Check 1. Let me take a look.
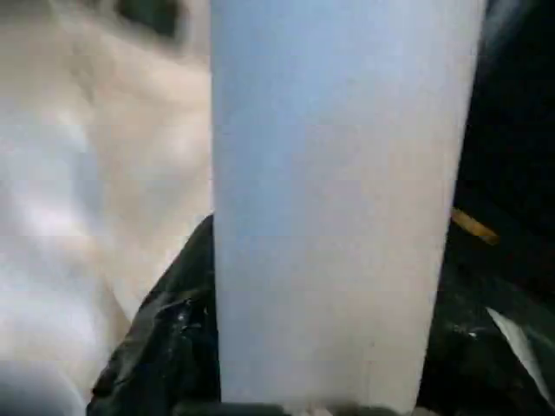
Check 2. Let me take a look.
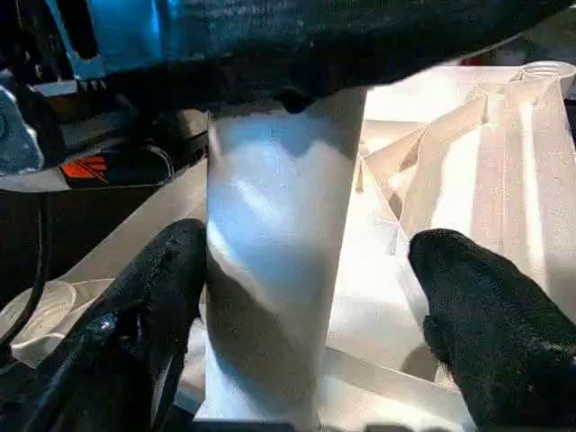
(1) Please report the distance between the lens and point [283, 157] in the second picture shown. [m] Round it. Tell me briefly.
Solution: Depth: 0.08 m.
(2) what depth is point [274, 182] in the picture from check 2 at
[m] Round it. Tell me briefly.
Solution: Around 0.08 m.
